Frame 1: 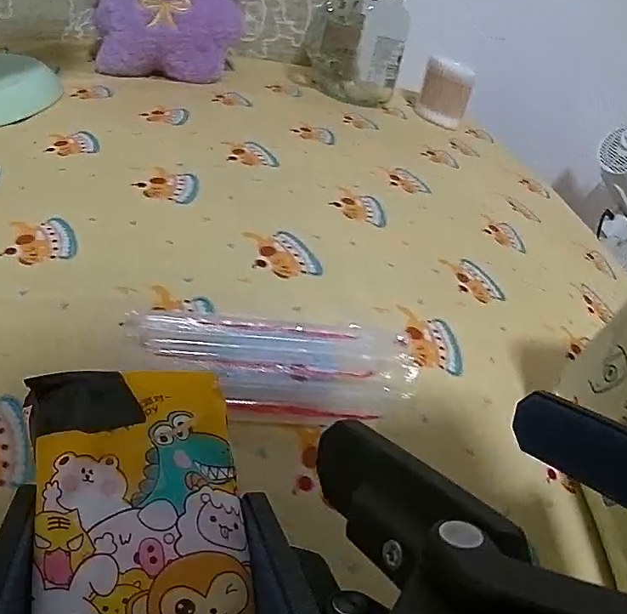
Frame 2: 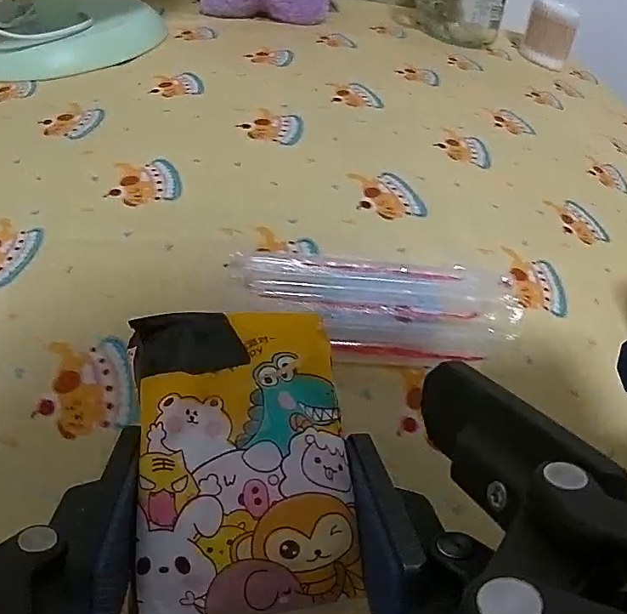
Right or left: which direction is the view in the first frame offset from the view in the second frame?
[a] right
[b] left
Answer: a
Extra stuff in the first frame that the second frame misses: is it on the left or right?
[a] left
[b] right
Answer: b
